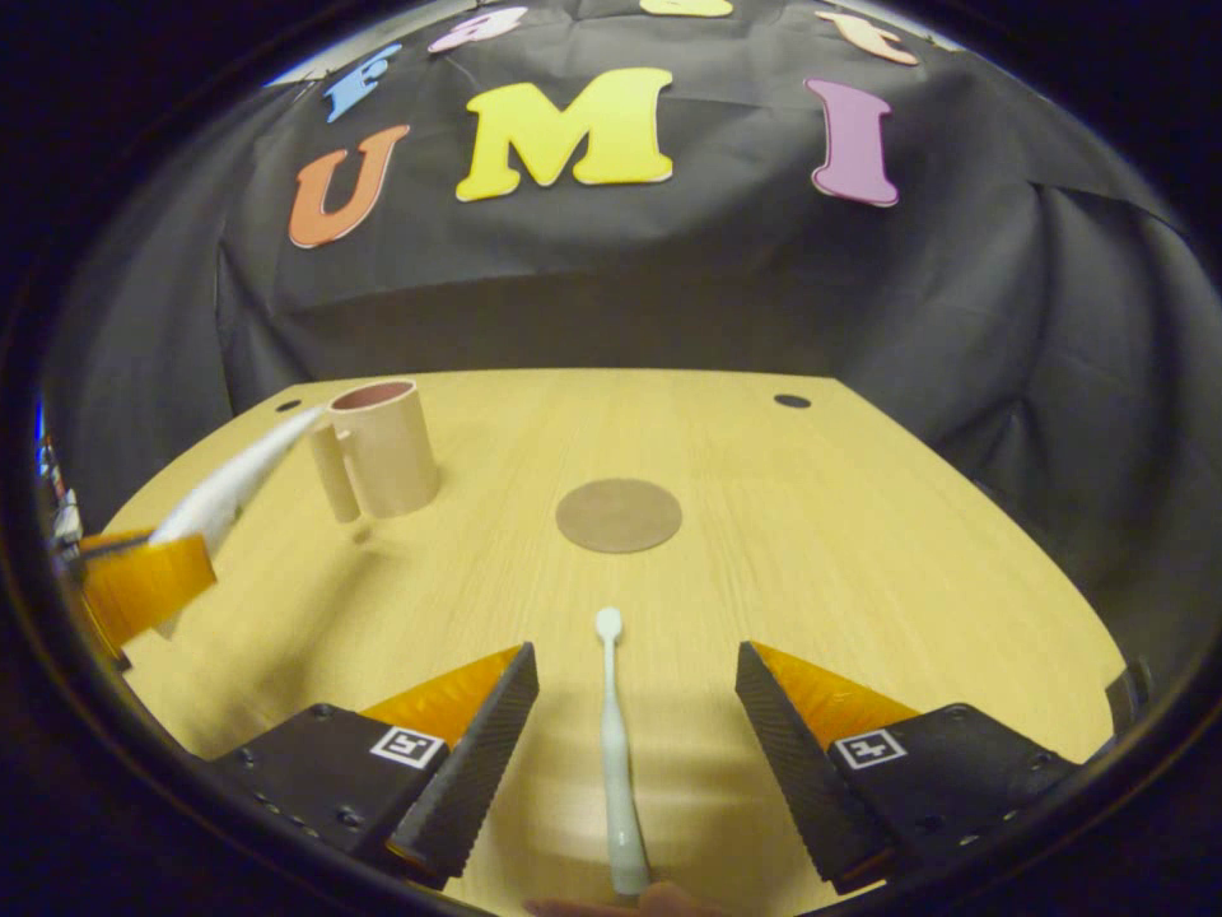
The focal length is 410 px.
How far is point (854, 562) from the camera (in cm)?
22.8
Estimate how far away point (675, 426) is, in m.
0.43
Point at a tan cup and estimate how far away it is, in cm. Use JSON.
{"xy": [371, 443], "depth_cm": 21.7}
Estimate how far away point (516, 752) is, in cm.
11.8
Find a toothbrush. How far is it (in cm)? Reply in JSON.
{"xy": [615, 736], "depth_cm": 12.5}
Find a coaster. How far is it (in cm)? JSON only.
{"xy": [620, 511], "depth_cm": 27.5}
